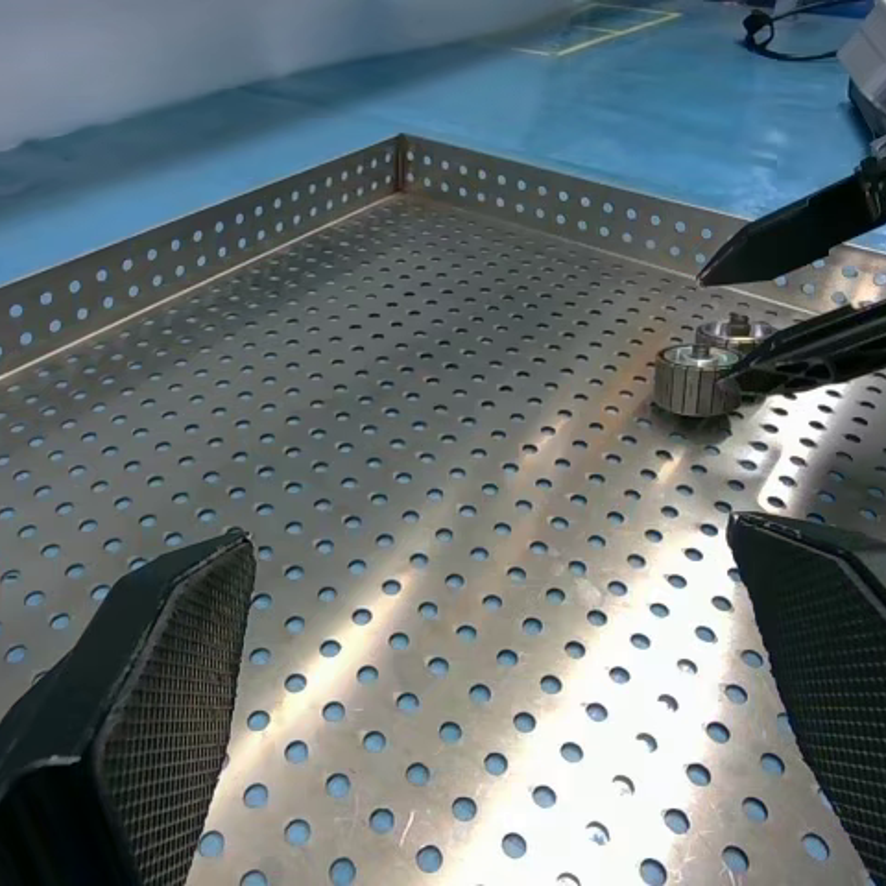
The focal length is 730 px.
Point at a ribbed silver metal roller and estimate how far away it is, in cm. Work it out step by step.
Pixel: (687, 388)
Endpoints: (696, 344), (696, 416)
Size in the image = 416 - 344 = 72 px
True size ≈ 3.2 cm
Depth = focal length · true size / size in the image = 730 · 3.2 / 72 = 32.4 cm
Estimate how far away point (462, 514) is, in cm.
28.0
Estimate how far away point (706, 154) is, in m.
0.610
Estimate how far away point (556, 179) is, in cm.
43.9
